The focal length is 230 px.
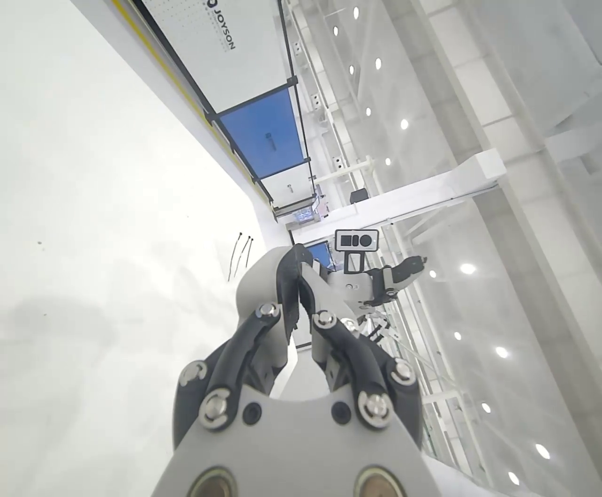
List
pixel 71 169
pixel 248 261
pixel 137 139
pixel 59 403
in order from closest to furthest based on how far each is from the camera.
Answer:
pixel 59 403
pixel 71 169
pixel 137 139
pixel 248 261

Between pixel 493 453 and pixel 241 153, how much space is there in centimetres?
664.3

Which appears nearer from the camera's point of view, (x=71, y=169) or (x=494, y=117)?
(x=71, y=169)

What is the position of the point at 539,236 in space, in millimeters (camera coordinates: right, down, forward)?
(2671, -301, 2283)

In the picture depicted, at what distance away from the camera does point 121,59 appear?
0.906ft

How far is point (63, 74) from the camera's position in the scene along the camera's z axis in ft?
0.618

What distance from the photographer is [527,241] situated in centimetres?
258.2

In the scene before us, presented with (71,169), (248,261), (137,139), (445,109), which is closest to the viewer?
(71,169)

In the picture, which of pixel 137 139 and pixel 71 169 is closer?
pixel 71 169

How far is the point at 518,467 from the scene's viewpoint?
324.1 cm

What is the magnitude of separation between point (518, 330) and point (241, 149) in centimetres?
439.8

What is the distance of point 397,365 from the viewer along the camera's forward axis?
0.075 m

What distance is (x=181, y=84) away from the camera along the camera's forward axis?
1.684 meters

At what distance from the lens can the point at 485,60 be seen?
2.455 meters

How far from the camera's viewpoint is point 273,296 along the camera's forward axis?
0.332 feet

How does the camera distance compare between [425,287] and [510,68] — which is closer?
[510,68]

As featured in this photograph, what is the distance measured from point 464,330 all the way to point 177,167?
500.3 centimetres

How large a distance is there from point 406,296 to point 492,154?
10.843 ft

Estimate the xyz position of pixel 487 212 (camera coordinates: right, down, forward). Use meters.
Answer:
(2.666, -0.722, 2.975)

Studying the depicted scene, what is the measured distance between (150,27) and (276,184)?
198.1 centimetres

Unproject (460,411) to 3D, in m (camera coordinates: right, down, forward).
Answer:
(3.261, 2.990, 4.202)

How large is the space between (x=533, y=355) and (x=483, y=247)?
5.193 ft

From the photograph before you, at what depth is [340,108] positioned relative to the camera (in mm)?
5005
